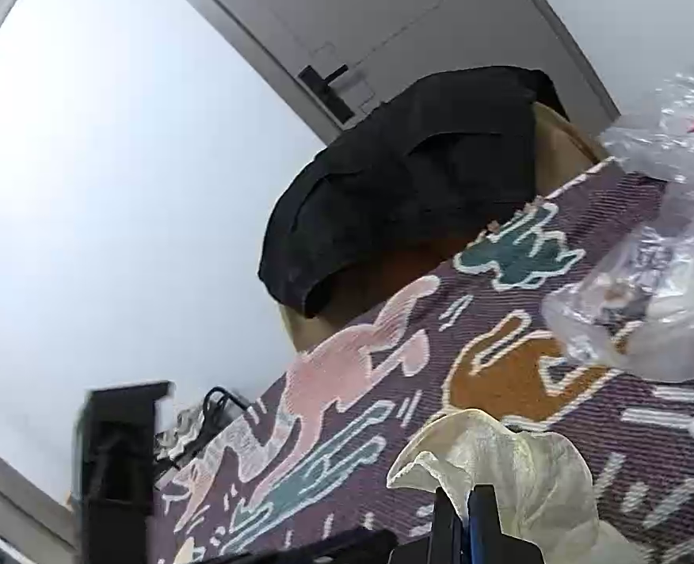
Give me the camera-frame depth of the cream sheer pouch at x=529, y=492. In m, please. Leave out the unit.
0.122

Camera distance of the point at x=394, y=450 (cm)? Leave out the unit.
32.6

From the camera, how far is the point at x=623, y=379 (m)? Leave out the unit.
0.224

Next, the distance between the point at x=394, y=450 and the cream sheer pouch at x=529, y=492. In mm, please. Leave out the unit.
213

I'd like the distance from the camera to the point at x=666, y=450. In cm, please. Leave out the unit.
17.2

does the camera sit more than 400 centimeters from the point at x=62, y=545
Nope

